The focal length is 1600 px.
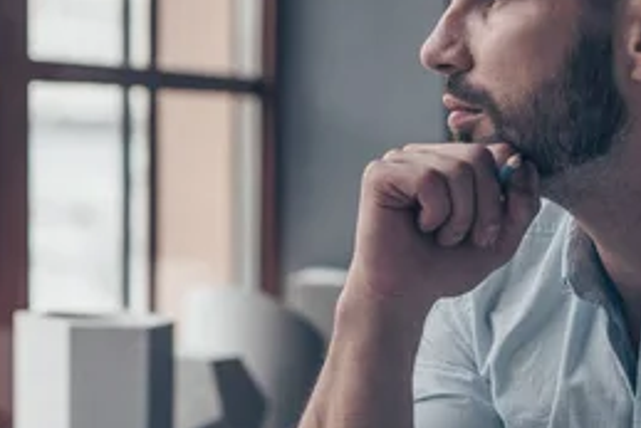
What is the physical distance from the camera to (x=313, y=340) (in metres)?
2.35

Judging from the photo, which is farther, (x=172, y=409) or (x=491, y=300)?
(x=172, y=409)

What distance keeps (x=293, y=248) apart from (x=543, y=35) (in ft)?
4.86

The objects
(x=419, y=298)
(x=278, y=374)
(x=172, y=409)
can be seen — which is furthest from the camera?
(x=278, y=374)

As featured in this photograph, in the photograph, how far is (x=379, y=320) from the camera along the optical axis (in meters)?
1.34

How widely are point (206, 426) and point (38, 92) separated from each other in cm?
52

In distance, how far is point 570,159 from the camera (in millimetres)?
1382

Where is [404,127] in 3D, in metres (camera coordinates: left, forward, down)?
(-0.14, 2.75, -0.15)

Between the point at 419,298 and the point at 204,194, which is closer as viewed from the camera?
the point at 419,298

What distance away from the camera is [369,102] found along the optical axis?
276 cm

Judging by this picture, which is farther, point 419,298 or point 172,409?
point 172,409

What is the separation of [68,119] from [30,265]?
244mm

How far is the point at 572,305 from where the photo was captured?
1414 millimetres

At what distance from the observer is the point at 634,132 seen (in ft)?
4.58

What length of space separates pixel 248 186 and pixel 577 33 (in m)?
1.47

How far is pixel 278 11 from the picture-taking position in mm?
2820

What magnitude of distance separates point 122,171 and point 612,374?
1.25m

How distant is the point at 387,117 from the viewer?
275 cm

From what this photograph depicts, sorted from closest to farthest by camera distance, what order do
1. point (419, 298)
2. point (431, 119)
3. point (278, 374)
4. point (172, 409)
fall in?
point (419, 298) < point (172, 409) < point (278, 374) < point (431, 119)

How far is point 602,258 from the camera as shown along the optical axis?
4.67 ft

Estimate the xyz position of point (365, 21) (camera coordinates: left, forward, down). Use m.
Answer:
(-0.08, 2.76, -0.33)

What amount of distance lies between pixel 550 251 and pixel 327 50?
54.6 inches

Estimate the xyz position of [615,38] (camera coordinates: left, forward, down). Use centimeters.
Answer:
(-26, 140, -15)
